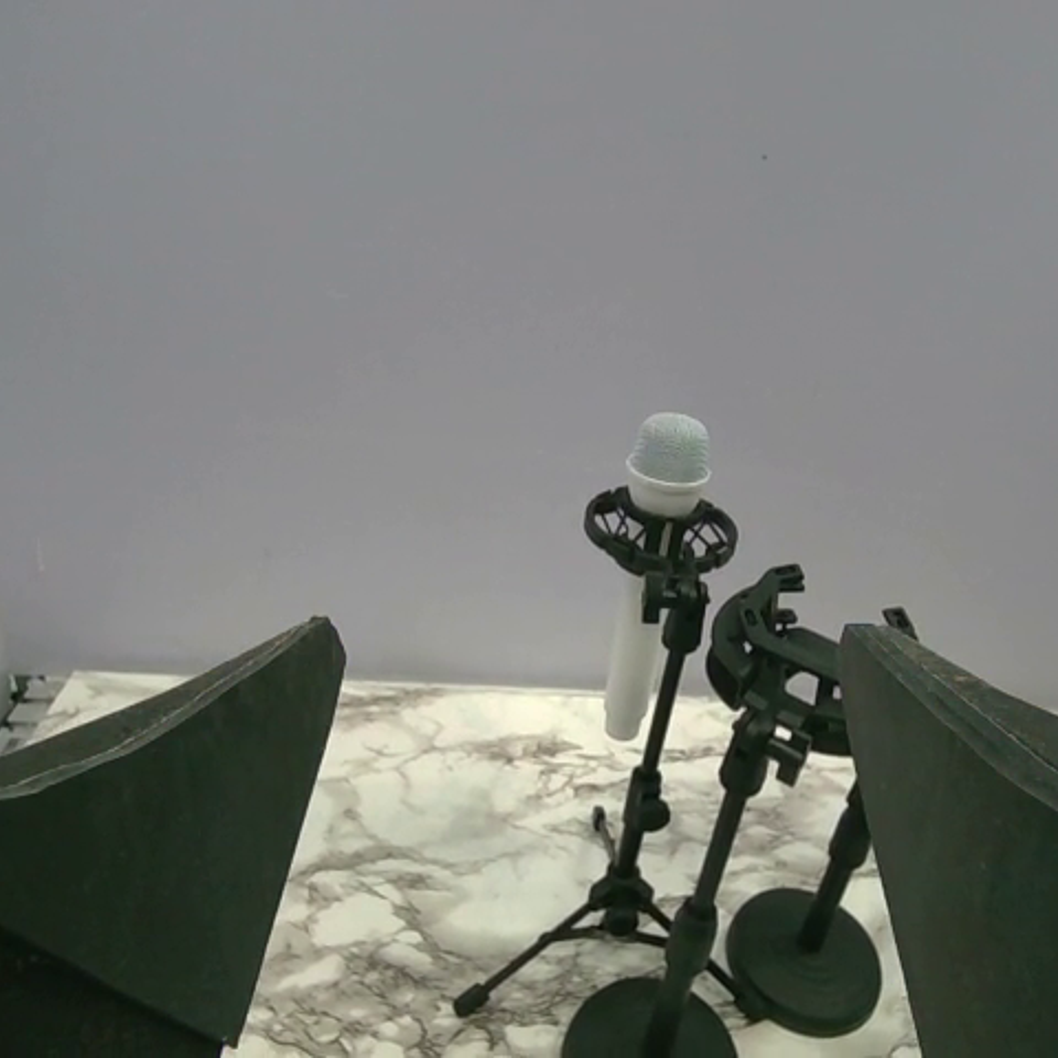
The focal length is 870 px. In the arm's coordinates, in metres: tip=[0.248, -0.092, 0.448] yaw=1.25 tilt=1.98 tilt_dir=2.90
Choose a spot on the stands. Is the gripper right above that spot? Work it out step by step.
Stands: pixel (655, 741)
Where the gripper would land: below the image
Offset right in the image ~ 0.065 m
Offset up in the image ~ 0.277 m
Image right, in the arm's axes = (cos(yaw), sin(yaw)) = (cos(1.25), sin(1.25)) = (0.315, 0.949)
Image up, in the arm's axes = (-sin(yaw), cos(yaw)) = (-0.949, 0.315)
Move = offset right * image right + offset up * image up = 0.065 * (0.315, 0.949) + 0.277 * (-0.949, 0.315) = (-0.242, 0.149) m
New position = tip + move = (0.248, -0.092) + (-0.242, 0.149) = (0.006, 0.057) m
Distance to move = sqrt((-0.242)**2 + 0.149**2) = 0.284 m
Lined up (within 0.02 m)? 0.284 >= 0.02, so no
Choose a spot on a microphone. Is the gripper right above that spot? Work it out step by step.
Microphone: pixel (638, 657)
Where the gripper would land: below the image
Offset right in the image ~ 0.052 m
Offset up in the image ~ 0.341 m
Image right, in the arm's axes = (cos(yaw), sin(yaw)) = (cos(1.25), sin(1.25)) = (0.315, 0.949)
Image up, in the arm's axes = (-sin(yaw), cos(yaw)) = (-0.949, 0.315)
Move = offset right * image right + offset up * image up = 0.052 * (0.315, 0.949) + 0.341 * (-0.949, 0.315) = (-0.307, 0.157) m
New position = tip + move = (0.248, -0.092) + (-0.307, 0.157) = (-0.059, 0.065) m
Distance to move = sqrt((-0.307)**2 + 0.157**2) = 0.345 m
Lined up (within 0.02 m)? 0.345 >= 0.02, so no
